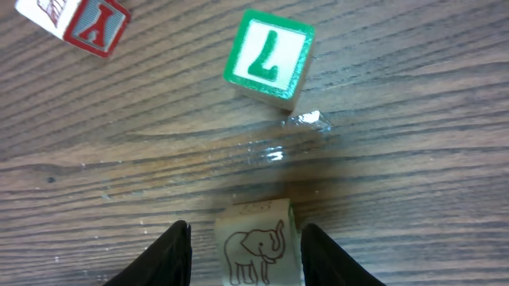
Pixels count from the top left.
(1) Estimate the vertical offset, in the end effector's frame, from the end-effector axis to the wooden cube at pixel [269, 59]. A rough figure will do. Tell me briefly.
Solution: Go 59 millimeters up.
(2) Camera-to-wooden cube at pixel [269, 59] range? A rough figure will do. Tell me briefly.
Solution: The wooden cube at pixel [269, 59] sits about 100 millimeters away.
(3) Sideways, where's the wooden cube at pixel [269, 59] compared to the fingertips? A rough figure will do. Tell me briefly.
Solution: Probably 6 millimeters to the right.
